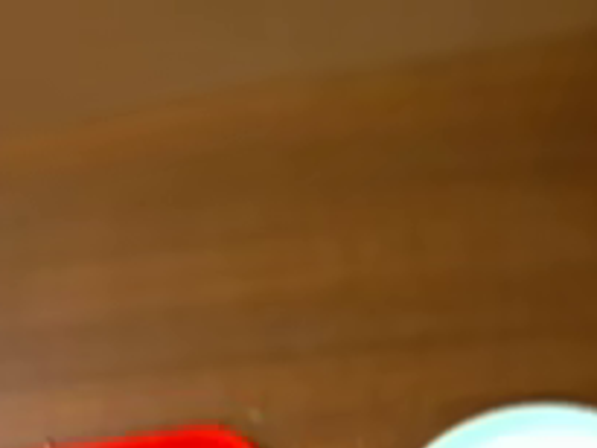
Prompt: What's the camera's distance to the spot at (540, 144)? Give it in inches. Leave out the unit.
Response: 25.7

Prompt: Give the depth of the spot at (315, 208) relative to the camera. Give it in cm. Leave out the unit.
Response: 66.0

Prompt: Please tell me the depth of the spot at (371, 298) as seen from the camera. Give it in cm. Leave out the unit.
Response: 61.2

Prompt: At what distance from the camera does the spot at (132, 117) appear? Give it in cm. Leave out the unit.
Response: 74.1

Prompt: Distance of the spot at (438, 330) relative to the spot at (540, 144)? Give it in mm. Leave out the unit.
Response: 157

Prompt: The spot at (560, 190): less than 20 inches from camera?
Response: no

